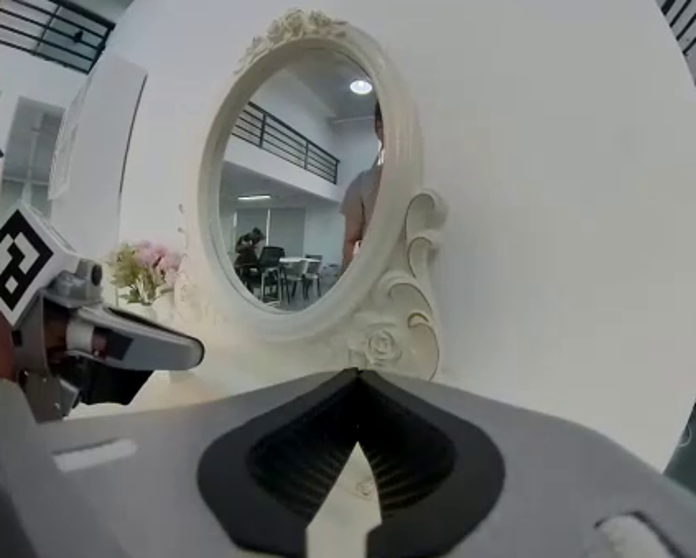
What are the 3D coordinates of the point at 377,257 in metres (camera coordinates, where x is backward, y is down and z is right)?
(-0.354, -0.030, 0.042)

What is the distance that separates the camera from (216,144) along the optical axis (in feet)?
1.706

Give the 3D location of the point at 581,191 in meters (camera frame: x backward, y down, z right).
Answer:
(-0.260, -0.117, 0.336)

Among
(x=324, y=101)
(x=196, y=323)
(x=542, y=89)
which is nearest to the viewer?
(x=542, y=89)

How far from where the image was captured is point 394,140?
0.325 meters

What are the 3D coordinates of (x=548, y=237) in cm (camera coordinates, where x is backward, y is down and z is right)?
(-28.6, -5.2, 28.1)

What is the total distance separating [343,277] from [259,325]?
20.6cm

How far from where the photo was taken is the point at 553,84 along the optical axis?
0.805ft

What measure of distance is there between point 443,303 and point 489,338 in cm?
8.5

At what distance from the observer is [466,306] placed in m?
0.337

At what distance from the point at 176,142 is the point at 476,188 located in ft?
2.592

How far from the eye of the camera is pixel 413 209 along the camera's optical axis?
12.86 inches

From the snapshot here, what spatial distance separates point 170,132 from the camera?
0.607 meters

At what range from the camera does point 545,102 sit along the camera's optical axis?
0.256 m

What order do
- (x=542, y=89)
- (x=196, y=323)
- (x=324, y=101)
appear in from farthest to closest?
(x=196, y=323), (x=324, y=101), (x=542, y=89)

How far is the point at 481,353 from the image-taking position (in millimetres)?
335

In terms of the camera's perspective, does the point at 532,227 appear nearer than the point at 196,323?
Yes

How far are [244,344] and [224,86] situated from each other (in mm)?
598

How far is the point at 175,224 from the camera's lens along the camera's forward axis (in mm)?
594

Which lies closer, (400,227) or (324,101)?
(400,227)

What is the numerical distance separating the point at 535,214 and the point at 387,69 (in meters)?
0.319

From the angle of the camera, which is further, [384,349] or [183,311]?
[183,311]

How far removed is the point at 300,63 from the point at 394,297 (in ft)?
1.692
